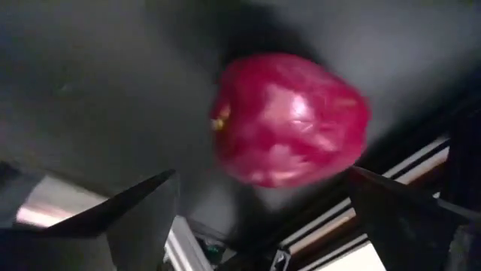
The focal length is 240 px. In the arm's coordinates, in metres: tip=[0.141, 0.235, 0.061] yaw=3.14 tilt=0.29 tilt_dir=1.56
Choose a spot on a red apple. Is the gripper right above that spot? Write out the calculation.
Red apple: at (289, 121)
Where the gripper would land: (267, 171)
Error right in the image: about 0.009 m
Error up in the image: about 0.022 m
Image right, in the arm's axes = (cos(yaw), sin(yaw)) = (cos(3.14), sin(3.14)) = (-1.000, 0.002)
Image up, in the arm's axes = (-sin(yaw), cos(yaw)) = (-0.002, -1.000)
Move = error right * image right + error up * image up = 0.009 * (-1.000, 0.002) + 0.022 * (-0.002, -1.000) = (-0.009, -0.022) m
Goal = tip + move = (0.141, 0.235) + (-0.009, -0.022) = (0.132, 0.213) m
Distance to move = sqrt((-0.009)^2 + (-0.022)^2) = 0.024 m
Lined up (within 0.02 m)? 0.024 >= 0.02, so no
